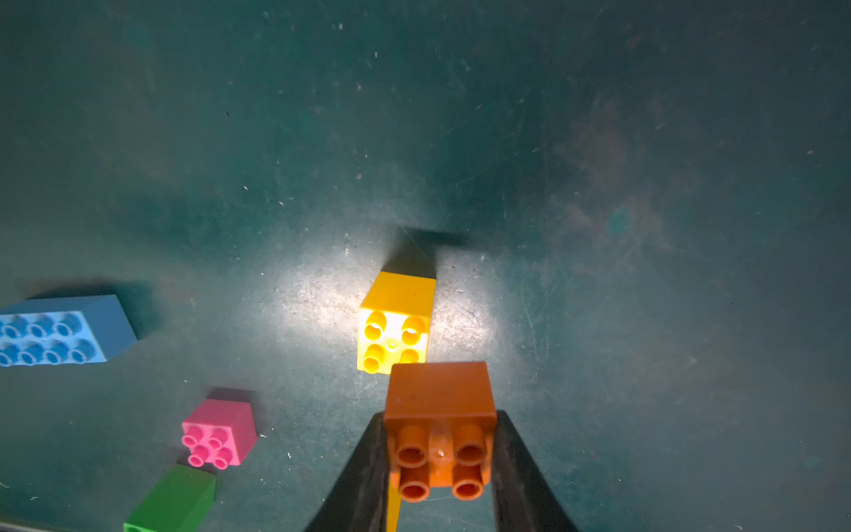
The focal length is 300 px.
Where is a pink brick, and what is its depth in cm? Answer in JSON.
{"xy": [220, 433], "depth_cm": 18.9}
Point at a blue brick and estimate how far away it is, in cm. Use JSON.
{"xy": [93, 329], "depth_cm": 17.2}
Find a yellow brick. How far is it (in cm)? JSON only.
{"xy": [394, 314], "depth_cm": 13.1}
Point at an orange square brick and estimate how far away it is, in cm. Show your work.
Pixel: (439, 411)
Endpoints: (387, 433), (494, 430)
Span in the image = √((494 − 387)² + (433 − 430)²) = 107 px
Physical span ≈ 3.0 cm
Distance = focal length × physical span / span in the image = 300 × 3.0 / 107 = 8.4 cm
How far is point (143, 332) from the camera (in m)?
0.194
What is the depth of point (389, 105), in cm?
14.2
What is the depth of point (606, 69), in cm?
13.2
